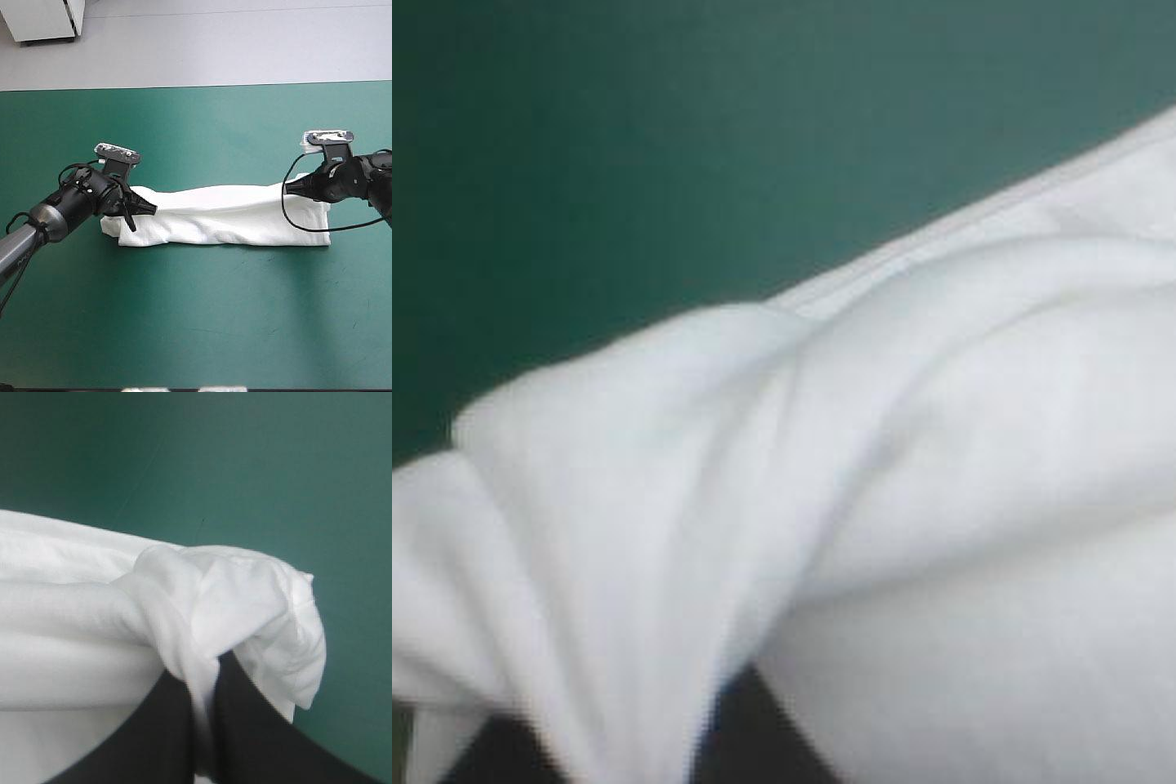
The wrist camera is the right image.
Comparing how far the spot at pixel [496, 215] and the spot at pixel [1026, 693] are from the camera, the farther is the spot at pixel [496, 215].
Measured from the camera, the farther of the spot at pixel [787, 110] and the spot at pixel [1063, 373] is the spot at pixel [787, 110].
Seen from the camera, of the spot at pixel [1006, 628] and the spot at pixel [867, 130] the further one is the spot at pixel [867, 130].
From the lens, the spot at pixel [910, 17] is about 19.0 centimetres away.
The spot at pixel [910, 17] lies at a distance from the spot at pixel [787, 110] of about 2.4 centimetres.
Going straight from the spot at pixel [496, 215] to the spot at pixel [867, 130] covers 6.2 centimetres.
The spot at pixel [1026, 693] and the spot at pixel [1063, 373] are 4.0 centimetres apart.
